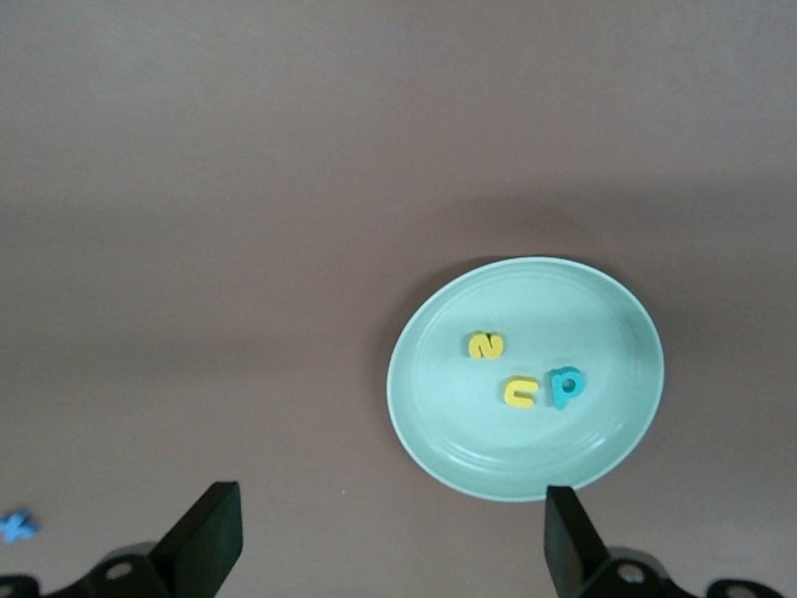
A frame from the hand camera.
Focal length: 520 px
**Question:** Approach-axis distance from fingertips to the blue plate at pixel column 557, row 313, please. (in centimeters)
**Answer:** 21.3cm

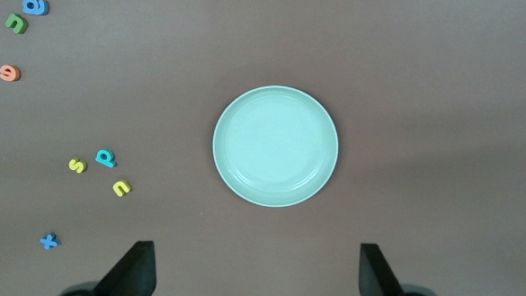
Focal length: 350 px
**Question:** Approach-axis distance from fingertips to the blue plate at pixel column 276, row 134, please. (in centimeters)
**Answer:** 40.4cm

